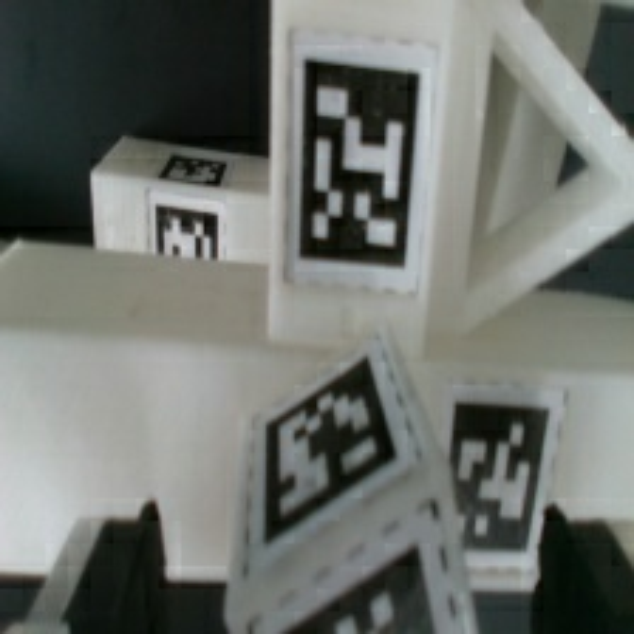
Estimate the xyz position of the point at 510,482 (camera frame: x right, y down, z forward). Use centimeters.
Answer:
(4.6, 2.3, 10.9)

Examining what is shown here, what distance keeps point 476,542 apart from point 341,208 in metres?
0.06

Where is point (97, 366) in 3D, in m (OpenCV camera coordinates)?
(-0.048, 0.007, 0.097)

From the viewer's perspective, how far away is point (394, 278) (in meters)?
0.10

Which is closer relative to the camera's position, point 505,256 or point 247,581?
point 247,581

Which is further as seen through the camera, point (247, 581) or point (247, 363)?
point (247, 363)

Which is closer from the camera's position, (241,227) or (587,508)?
(587,508)

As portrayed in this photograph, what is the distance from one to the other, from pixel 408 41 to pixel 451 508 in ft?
0.17

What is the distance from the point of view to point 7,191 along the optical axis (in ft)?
0.65

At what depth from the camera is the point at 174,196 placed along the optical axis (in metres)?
0.18

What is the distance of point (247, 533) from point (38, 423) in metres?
0.06

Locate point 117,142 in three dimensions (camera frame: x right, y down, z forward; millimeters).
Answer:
(-89, -42, 196)

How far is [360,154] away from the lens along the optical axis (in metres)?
0.09

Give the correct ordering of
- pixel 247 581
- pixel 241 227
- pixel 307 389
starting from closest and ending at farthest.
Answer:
pixel 247 581 < pixel 307 389 < pixel 241 227

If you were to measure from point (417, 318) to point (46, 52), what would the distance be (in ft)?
0.57

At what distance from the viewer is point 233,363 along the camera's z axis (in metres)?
0.10

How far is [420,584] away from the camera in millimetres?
68

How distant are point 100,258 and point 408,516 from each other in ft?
0.31

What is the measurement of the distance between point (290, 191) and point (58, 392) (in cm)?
5.6

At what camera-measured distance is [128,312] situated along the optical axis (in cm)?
10.4

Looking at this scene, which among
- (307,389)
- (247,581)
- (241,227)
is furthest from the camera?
(241,227)

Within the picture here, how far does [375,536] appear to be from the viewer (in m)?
0.07

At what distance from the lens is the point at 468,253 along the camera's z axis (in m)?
0.11
